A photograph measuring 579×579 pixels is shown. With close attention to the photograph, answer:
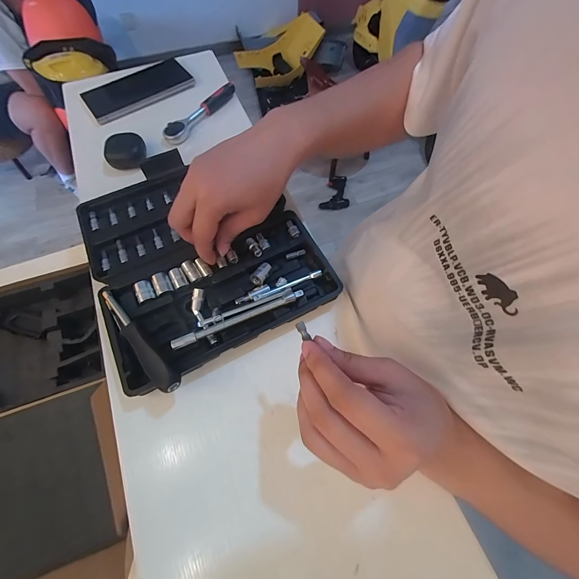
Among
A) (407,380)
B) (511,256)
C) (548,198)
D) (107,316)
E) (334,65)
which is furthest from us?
(334,65)

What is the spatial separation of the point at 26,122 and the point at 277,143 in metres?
1.648

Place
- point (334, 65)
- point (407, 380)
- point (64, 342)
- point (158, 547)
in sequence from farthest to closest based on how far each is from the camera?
point (334, 65) > point (64, 342) > point (158, 547) > point (407, 380)

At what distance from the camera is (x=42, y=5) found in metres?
1.036

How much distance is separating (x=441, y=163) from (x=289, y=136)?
0.419 feet

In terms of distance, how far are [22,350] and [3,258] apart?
1.297 m

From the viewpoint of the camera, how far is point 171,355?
271 millimetres

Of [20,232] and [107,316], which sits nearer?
[107,316]

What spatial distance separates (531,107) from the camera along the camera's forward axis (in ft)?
0.492

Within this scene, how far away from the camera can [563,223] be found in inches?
5.77

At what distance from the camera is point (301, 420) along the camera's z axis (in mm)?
192

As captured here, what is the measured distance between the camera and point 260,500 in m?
0.237

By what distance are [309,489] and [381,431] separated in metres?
0.117

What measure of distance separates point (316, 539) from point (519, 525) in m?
0.160

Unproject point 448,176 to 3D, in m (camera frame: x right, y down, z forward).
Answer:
(0.106, -0.076, 0.194)

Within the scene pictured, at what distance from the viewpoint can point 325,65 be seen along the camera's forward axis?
2.083 m

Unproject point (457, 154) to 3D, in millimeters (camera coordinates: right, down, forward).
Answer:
(110, -88, 190)

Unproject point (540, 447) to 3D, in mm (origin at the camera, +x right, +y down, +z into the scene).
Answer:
(160, 101, 185)

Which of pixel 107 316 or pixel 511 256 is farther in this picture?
pixel 107 316

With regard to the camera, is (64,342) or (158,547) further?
(64,342)

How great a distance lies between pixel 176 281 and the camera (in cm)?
30.2

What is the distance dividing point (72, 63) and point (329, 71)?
1.735 metres

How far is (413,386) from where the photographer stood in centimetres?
19.7
